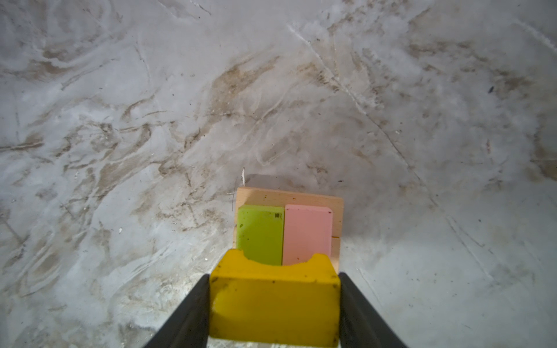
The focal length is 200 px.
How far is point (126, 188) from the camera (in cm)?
16.2
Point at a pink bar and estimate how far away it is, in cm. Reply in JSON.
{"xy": [307, 232], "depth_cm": 11.9}
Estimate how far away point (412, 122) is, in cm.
14.2
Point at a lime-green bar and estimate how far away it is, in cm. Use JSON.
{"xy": [260, 235], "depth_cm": 12.1}
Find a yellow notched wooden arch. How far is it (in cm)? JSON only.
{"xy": [274, 304], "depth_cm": 8.2}
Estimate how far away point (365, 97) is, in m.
0.145
